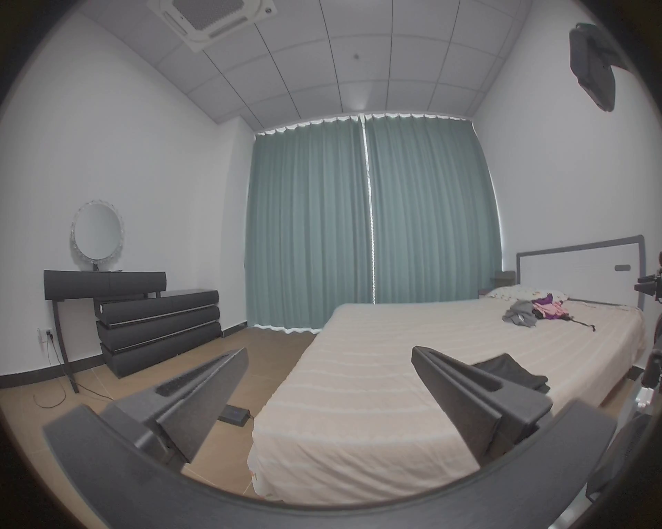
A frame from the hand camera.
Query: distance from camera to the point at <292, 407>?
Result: 350 mm
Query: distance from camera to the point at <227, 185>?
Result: 1905 mm
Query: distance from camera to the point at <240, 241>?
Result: 2214 mm
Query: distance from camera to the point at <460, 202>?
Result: 1817 mm
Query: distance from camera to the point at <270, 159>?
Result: 2292 mm
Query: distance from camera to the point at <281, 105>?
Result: 1826 mm
